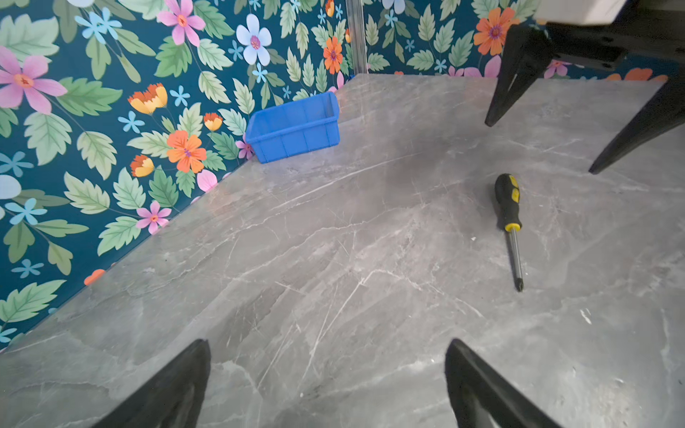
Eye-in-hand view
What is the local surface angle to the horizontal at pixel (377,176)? 0 degrees
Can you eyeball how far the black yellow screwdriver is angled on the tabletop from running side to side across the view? 78 degrees
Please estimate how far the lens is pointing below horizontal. 44 degrees
